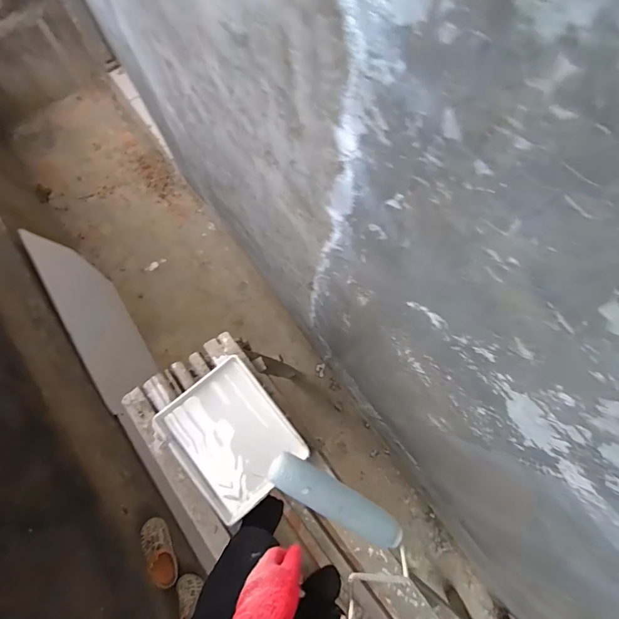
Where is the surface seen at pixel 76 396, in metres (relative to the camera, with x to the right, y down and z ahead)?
(-0.910, 0.341, 1.515)

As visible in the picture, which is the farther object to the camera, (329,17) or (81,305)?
(81,305)

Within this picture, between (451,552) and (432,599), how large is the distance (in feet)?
2.928

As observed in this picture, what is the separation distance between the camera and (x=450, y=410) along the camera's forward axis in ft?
2.400

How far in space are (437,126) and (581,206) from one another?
0.387 feet

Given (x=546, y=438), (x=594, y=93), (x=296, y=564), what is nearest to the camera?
(x=594, y=93)

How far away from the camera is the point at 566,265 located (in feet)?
0.891

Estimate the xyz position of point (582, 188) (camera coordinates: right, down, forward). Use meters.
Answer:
(0.158, -0.069, 0.224)

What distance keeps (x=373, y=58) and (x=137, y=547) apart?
1720mm

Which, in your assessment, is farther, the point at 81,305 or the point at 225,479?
the point at 81,305

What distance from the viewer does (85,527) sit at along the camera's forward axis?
1.336 m

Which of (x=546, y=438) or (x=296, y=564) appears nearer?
(x=546, y=438)

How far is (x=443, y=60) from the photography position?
252 millimetres

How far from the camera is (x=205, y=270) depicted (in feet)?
7.773

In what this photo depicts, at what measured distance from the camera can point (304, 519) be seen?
3.559 feet

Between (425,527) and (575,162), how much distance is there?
2.311 m

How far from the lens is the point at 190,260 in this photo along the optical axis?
2.377 metres

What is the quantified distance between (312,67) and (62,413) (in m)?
1.583

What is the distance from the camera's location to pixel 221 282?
2.356 metres

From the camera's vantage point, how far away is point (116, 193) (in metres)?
2.447

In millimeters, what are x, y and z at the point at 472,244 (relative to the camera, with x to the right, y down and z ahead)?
(146, -59, 348)

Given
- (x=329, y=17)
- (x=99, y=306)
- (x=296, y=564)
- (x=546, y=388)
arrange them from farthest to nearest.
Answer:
(x=99, y=306) → (x=296, y=564) → (x=546, y=388) → (x=329, y=17)

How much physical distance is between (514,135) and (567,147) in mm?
34
